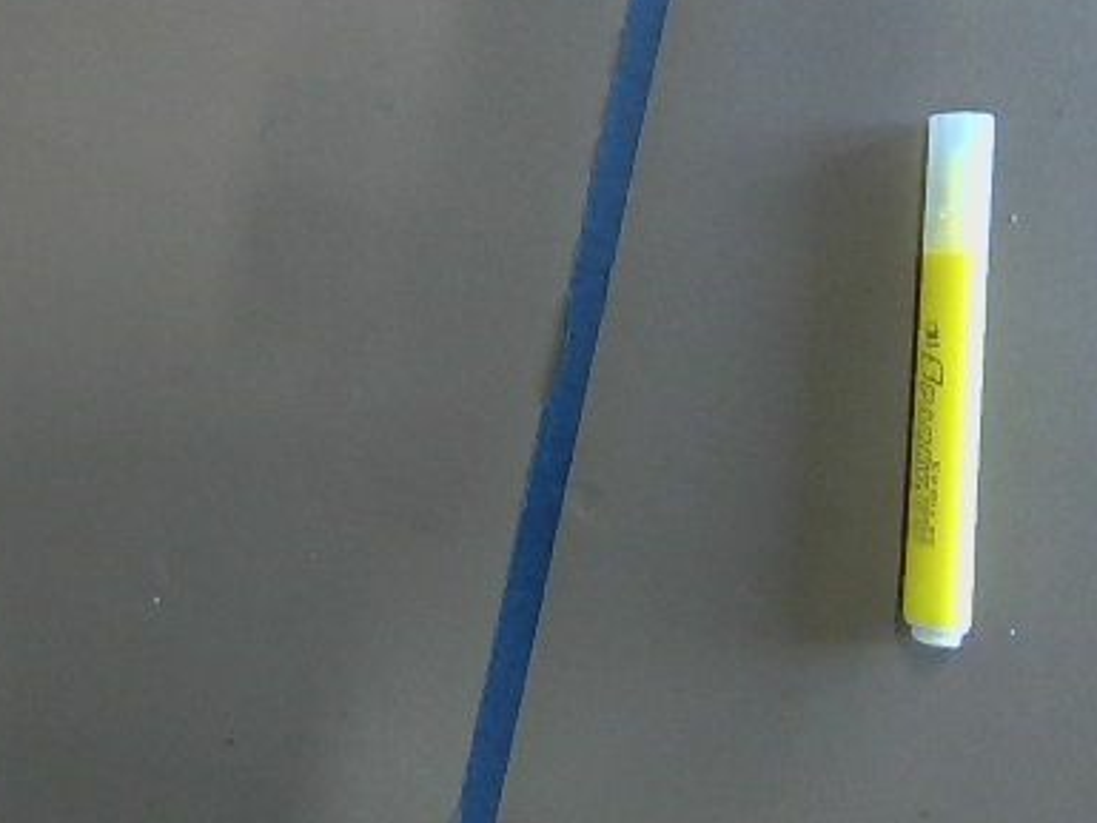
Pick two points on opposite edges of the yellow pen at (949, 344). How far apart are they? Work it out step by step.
Actual span ≈ 13.3 cm
Edges: (935, 644), (960, 112)
Apparent span = √((960 - 935)² + (644 - 112)²) = 533 px
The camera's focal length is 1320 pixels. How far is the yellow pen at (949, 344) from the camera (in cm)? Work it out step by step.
Distance from the camera = focal length · actual span / apparent span = 1320 · 13.3 / 533 = 32.9 cm
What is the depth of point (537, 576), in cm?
34.5
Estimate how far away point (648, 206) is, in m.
0.35
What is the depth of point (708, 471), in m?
0.34
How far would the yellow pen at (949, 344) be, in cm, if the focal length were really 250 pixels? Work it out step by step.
Distance from the camera = focal length · actual span / apparent span = 250 · 13.3 / 533 = 6.2 cm
